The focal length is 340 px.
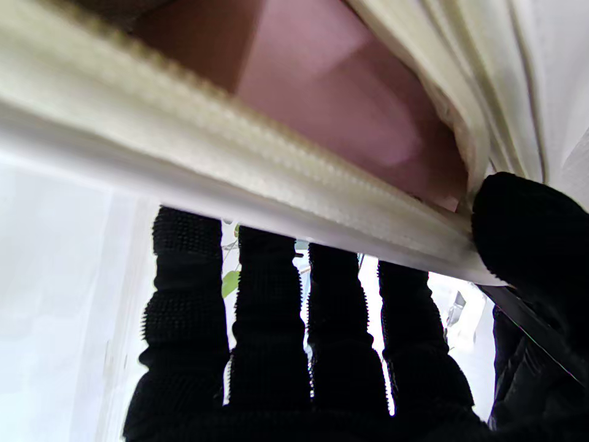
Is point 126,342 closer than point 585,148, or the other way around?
point 585,148

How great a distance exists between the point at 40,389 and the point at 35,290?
143 millimetres

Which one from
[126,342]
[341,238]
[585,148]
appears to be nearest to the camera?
[341,238]

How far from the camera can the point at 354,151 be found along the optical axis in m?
0.082

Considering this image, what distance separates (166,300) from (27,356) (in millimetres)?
499

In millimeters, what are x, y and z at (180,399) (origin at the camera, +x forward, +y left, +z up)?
(87, 29, -45)

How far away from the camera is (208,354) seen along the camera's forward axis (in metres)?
0.093

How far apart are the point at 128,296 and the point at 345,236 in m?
0.601

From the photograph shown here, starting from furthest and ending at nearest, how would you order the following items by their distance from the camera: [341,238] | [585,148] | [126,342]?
[126,342], [585,148], [341,238]

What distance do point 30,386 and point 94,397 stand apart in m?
0.122

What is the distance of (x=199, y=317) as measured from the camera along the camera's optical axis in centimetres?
9.5

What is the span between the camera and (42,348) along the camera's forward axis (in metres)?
0.474

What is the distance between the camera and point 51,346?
0.486 m

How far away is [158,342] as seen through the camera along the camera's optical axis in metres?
0.093

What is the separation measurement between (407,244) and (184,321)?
6.3 centimetres

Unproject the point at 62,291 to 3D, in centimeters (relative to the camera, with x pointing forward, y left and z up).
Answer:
(48.5, 32.0, -9.7)

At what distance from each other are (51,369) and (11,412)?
0.059 m

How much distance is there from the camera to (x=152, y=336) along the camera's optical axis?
9.4 centimetres

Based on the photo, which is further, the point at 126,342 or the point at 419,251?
the point at 126,342

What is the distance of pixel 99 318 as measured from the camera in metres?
0.548

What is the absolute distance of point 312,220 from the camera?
2.83 inches

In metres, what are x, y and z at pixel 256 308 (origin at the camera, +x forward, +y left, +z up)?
(0.098, 0.011, -0.025)
